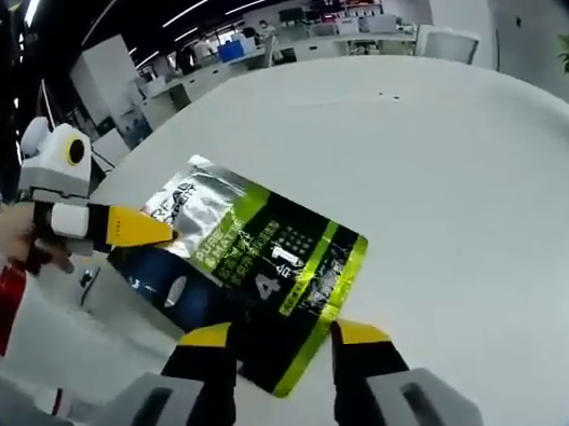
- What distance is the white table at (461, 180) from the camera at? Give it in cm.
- approx. 16.4 cm
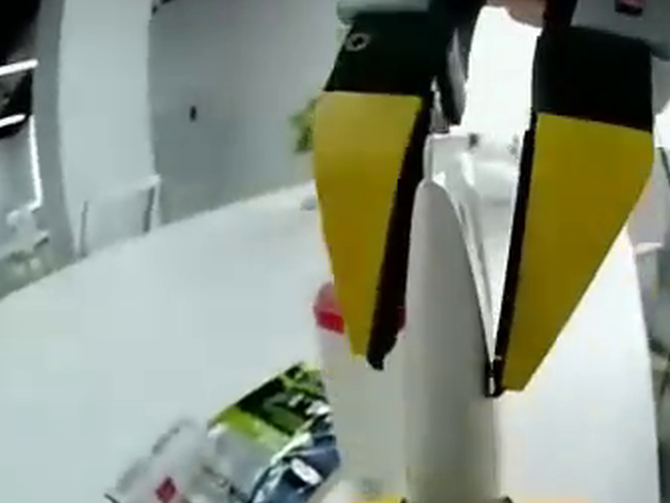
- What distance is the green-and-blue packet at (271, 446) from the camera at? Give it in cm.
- approx. 25.3 cm
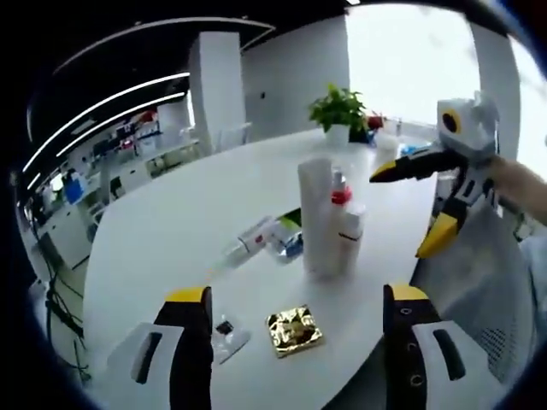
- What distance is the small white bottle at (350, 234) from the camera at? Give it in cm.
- approx. 22.1 cm
